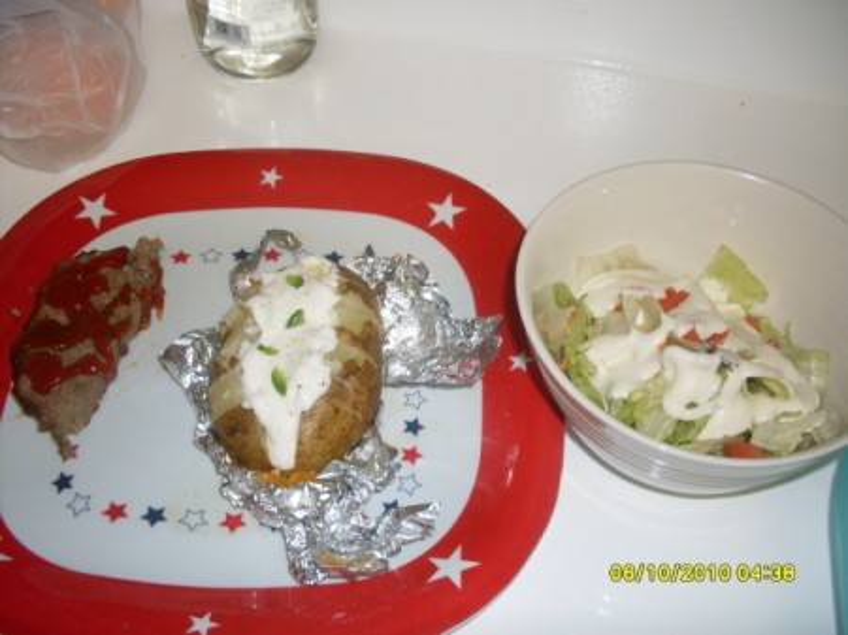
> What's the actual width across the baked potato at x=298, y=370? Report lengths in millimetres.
80 millimetres
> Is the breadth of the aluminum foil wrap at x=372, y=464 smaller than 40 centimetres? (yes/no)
yes
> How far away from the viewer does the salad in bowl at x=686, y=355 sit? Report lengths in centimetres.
53.3 centimetres
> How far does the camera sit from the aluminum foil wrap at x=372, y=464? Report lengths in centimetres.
57.3 centimetres
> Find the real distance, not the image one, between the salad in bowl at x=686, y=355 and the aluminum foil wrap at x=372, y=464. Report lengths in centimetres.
16.1 centimetres
